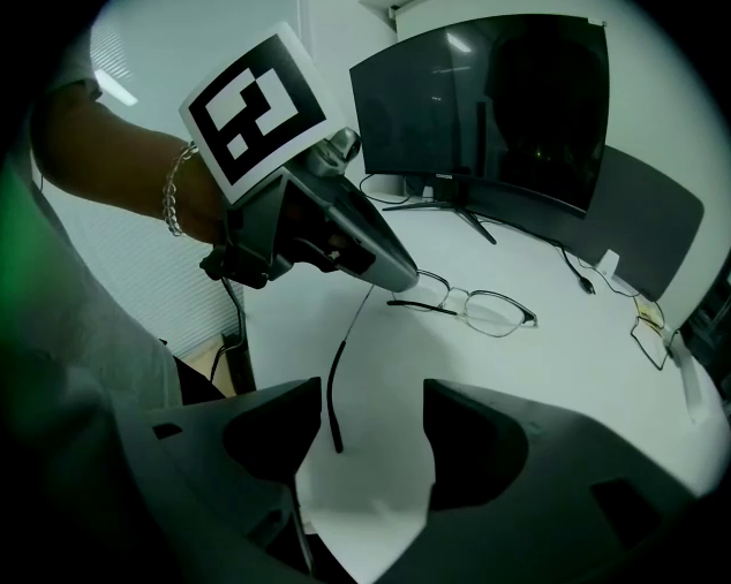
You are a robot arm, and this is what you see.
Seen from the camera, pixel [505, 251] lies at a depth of 284 mm.
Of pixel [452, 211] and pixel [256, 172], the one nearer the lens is pixel [256, 172].
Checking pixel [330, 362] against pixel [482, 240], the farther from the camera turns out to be pixel [482, 240].
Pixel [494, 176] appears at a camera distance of 274 mm.
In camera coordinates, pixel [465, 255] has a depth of 286 mm.
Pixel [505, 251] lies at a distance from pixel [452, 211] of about 249 mm.
